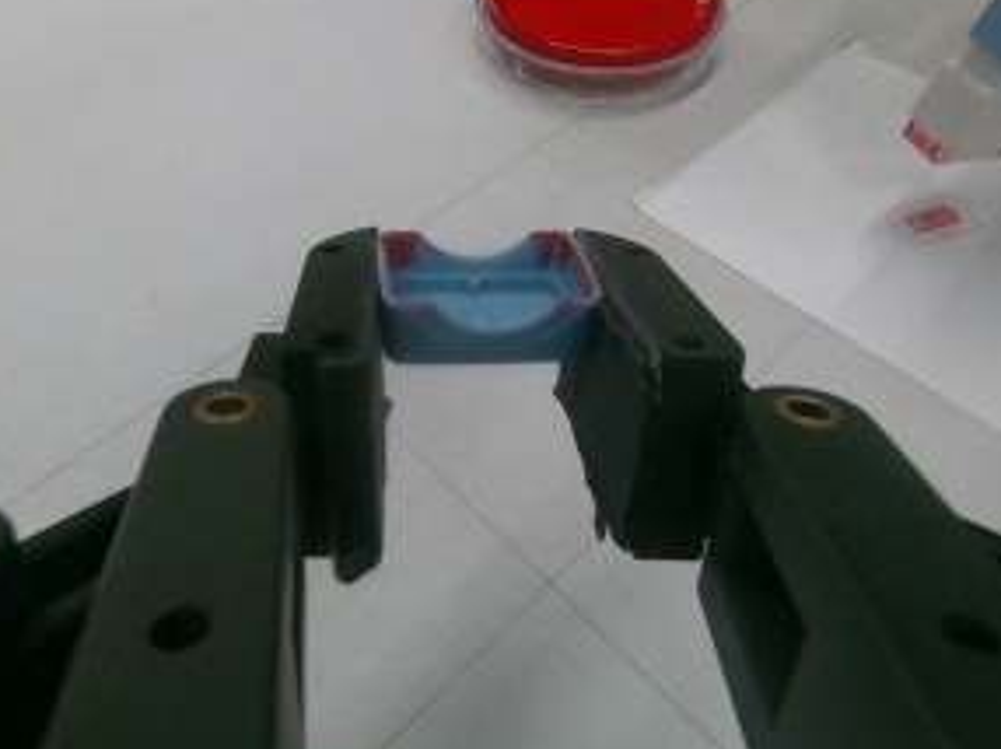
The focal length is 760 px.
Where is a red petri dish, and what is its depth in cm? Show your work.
Pixel: (600, 15)
Opposite edges: (481, 19), (719, 19)
Apparent size = 719 − 481 = 238 px
Actual size ≈ 7.4 cm
Distance from the camera = focal length × actual size ÷ apparent size = 760 × 7.4 ÷ 238 = 23.6 cm
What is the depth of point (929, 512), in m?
0.065
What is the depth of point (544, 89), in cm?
23.9
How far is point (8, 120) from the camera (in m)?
0.240
